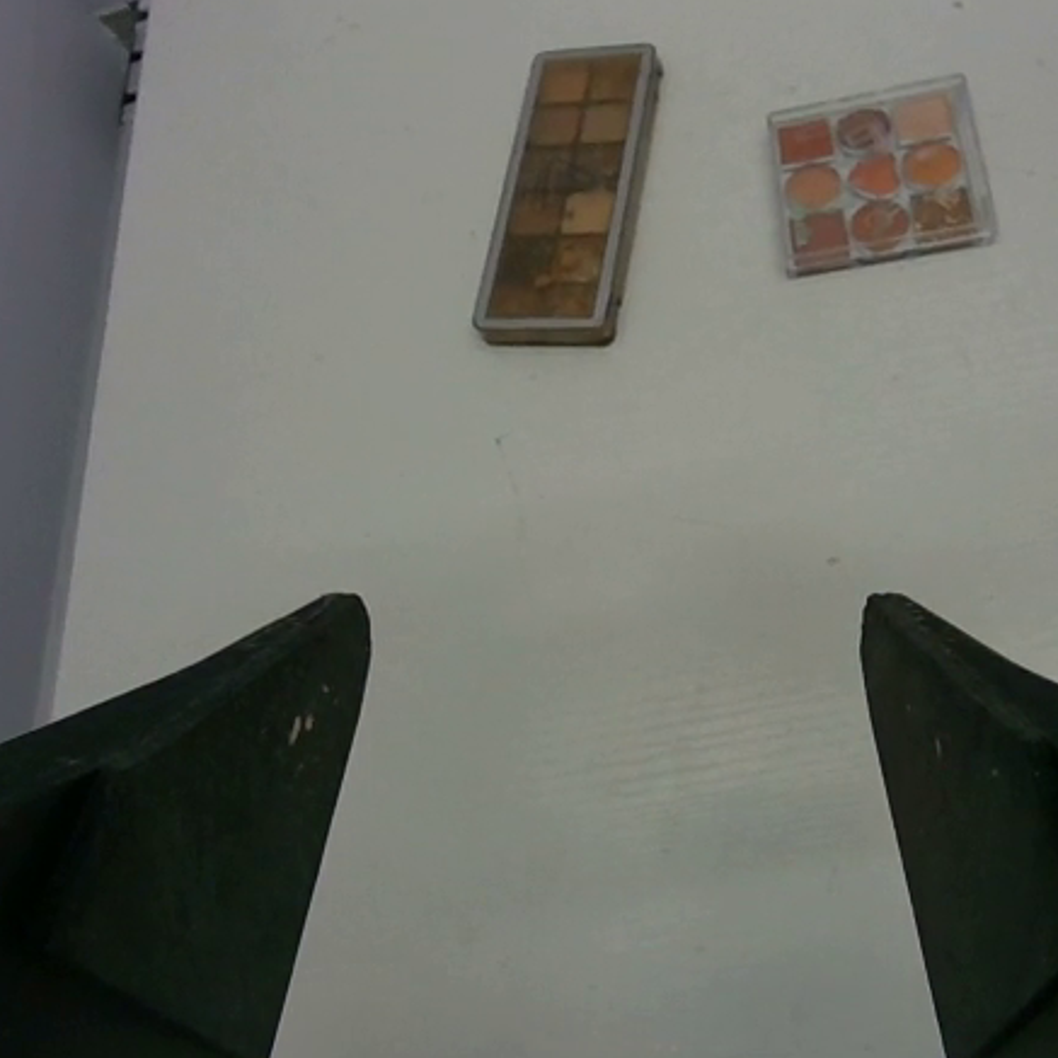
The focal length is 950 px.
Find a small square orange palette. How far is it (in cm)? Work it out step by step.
Pixel: (880, 173)
Opposite edges: (781, 194), (981, 157)
Apparent span = √((981 − 781)² + (194 − 157)²) = 203 px
True span ≈ 6.9 cm
Depth = focal length × true span ÷ apparent span = 950 × 6.9 ÷ 203 = 32.3 cm
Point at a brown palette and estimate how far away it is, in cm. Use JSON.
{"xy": [553, 282], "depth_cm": 34.0}
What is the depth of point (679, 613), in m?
0.29
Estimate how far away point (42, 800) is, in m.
0.07
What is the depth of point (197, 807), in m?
0.09
